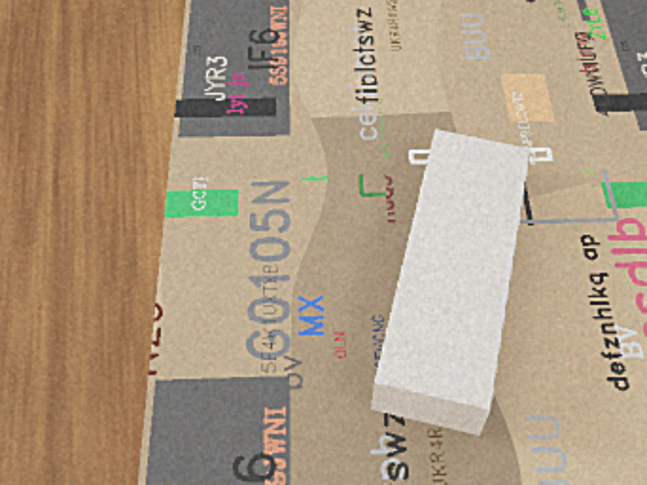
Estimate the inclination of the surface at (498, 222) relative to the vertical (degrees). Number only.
90
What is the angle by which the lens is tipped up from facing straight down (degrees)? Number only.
32
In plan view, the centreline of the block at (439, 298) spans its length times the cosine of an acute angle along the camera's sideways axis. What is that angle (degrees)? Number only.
75
